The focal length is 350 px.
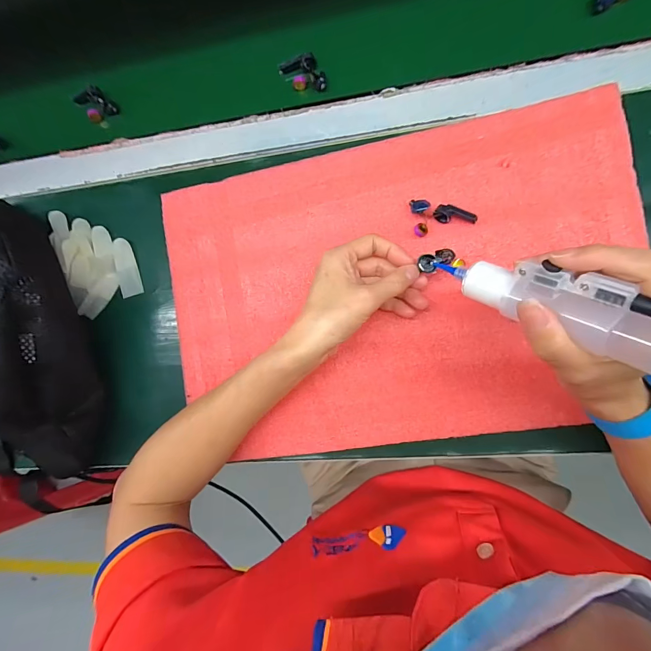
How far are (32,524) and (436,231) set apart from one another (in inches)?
51.67

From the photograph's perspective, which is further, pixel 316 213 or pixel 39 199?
pixel 39 199

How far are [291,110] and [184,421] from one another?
11.88 inches

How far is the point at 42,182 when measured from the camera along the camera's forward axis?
0.38m

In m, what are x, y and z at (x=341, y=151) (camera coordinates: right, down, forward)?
(0.014, -0.158, 0.320)

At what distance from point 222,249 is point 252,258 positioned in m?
0.03

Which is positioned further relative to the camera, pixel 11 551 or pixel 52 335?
pixel 11 551

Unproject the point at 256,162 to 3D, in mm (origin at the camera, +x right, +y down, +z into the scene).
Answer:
(-67, -159, 342)

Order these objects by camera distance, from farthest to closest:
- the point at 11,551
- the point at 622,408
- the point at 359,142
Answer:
the point at 11,551 > the point at 359,142 > the point at 622,408

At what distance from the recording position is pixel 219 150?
351 millimetres

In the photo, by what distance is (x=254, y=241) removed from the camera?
33.3 cm

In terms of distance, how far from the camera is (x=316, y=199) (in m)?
0.32

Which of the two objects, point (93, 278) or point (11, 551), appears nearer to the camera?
point (93, 278)

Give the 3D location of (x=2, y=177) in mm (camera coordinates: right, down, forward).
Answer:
(-357, -163, 388)

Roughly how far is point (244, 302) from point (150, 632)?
0.792ft

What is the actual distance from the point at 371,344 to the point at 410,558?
6.37 inches

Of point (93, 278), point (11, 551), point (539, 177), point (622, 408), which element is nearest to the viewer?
point (622, 408)

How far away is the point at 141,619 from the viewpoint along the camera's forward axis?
215 mm

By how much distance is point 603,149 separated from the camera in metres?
0.28

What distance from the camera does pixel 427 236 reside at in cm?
30.7

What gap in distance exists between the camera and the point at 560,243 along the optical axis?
0.949 feet

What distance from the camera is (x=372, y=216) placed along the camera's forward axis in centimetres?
31.7

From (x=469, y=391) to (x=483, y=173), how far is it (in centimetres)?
18.7
